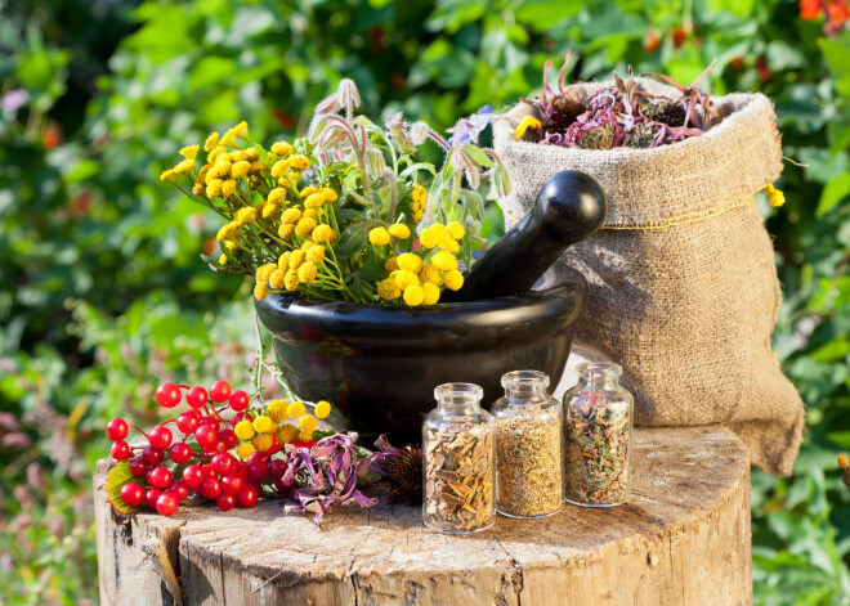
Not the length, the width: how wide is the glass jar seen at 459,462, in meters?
0.030 m.
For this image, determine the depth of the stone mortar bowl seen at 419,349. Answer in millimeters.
598 mm.
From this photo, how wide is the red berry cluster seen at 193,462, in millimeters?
80 mm.
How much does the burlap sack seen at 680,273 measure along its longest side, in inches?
8.2 in.
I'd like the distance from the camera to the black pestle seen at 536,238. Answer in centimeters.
61.7 cm.
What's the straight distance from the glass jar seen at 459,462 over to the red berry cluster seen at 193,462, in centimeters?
13.6 cm.
